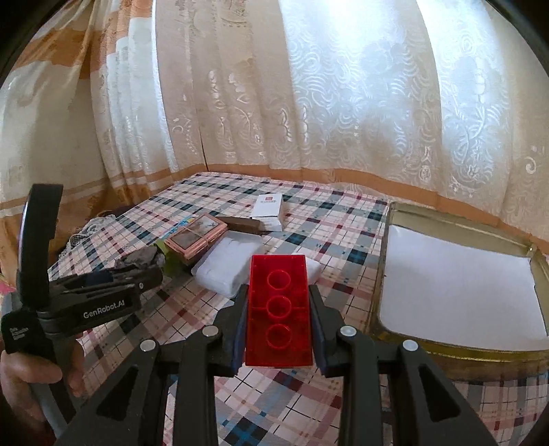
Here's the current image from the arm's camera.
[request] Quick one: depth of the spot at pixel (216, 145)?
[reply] Measured from the camera, the spot at pixel (216, 145) is 0.522 m away.
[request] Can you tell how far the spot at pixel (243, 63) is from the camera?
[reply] The range from the camera to the spot at pixel (243, 63) is 0.349 m.
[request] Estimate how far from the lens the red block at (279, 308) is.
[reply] The z-distance from the camera to the red block at (279, 308) is 0.105 m.
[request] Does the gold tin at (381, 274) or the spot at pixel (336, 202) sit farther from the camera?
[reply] As for the gold tin at (381, 274) and the spot at pixel (336, 202), the farther away is the spot at pixel (336, 202).
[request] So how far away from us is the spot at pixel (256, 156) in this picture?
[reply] The distance between the camera and the spot at pixel (256, 156) comes out to 0.485 m.
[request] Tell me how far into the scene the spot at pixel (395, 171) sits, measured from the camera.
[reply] The image puts the spot at pixel (395, 171) at a depth of 0.332 m.
